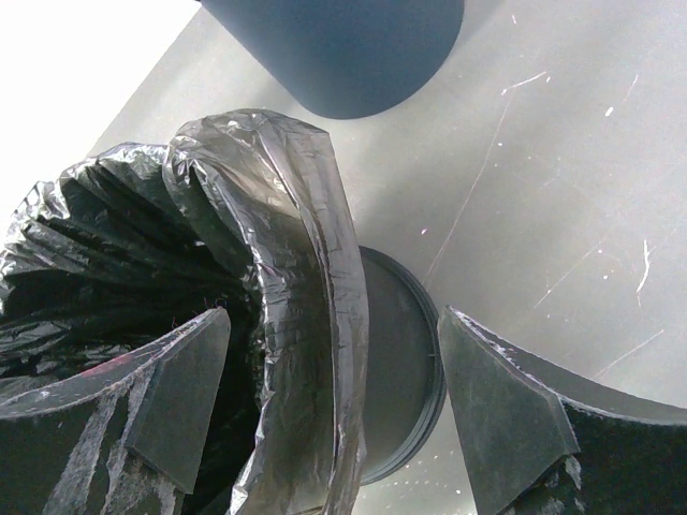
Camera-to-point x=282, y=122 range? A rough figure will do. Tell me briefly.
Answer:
I'd say 22 centimetres.
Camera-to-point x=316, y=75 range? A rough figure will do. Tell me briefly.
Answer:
I'd say 40 centimetres.
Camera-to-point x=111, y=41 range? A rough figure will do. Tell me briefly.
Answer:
I'd say 64 centimetres.
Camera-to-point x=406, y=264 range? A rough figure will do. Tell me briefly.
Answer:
I'd say 41 centimetres.
